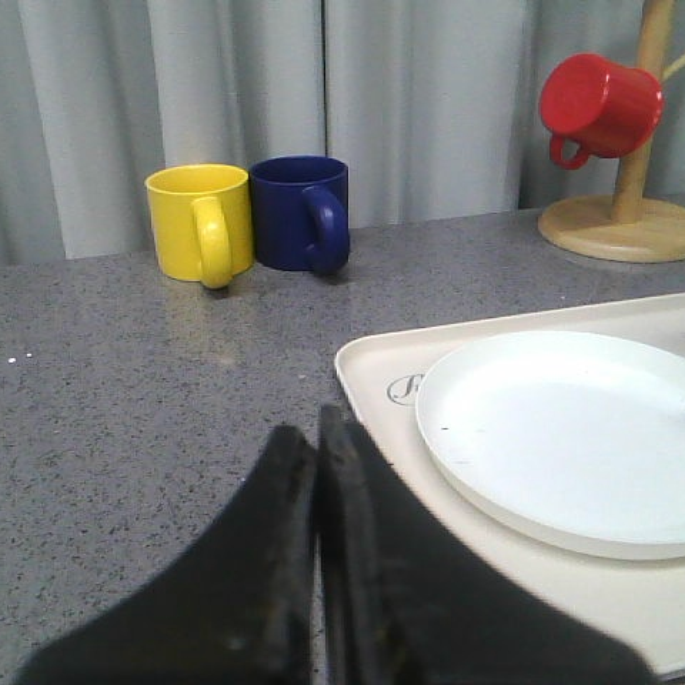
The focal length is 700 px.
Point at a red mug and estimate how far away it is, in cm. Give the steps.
Pixel: (601, 103)
Opposite edges: (590, 53), (613, 156)
Apparent size = √((613 - 590)² + (156 - 53)²) = 106 px
True size ≈ 8.5 cm
Distance = focal length × true size / apparent size = 700 × 8.5 / 106 = 56.1 cm
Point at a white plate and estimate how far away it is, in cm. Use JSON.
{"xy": [604, 445], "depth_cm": 38.6}
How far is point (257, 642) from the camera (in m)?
0.06
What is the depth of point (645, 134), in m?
0.57
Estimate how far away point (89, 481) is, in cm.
38.3
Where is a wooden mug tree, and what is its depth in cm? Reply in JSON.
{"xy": [622, 227], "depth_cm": 64.5}
